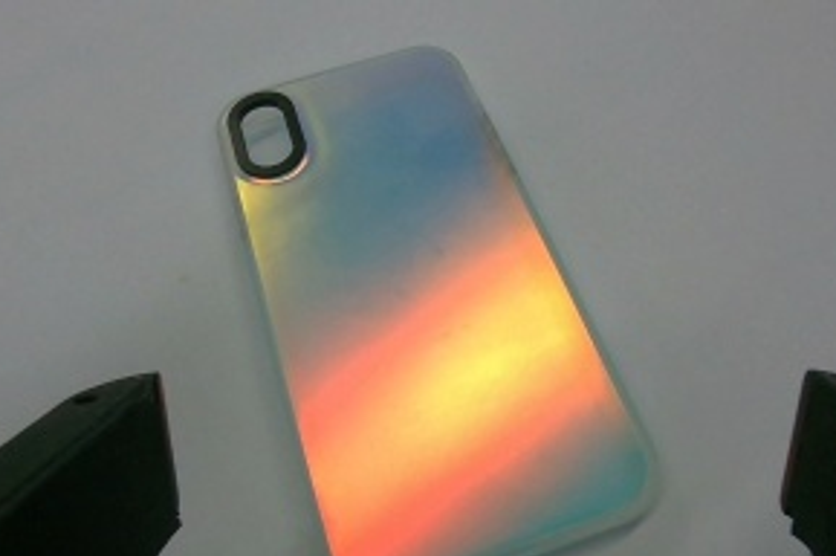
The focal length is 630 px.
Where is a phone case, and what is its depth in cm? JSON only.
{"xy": [475, 444], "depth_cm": 14.8}
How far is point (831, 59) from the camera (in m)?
0.200
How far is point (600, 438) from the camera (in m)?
0.148
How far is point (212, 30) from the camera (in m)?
0.213
